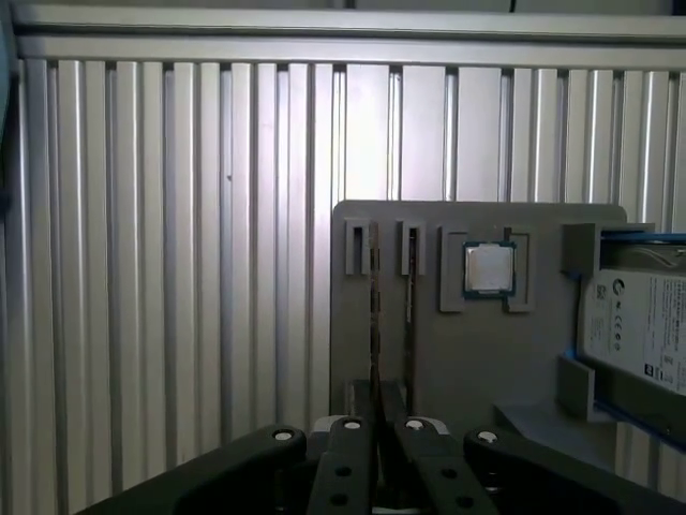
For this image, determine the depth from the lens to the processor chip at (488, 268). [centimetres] 28.0 centimetres
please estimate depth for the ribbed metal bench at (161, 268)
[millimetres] 296 millimetres
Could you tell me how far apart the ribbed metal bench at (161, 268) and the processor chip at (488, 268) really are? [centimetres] 22.4 centimetres
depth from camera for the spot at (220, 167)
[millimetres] 294 millimetres
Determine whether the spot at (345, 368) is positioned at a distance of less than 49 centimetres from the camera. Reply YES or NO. YES
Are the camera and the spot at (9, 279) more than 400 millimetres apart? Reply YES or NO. NO
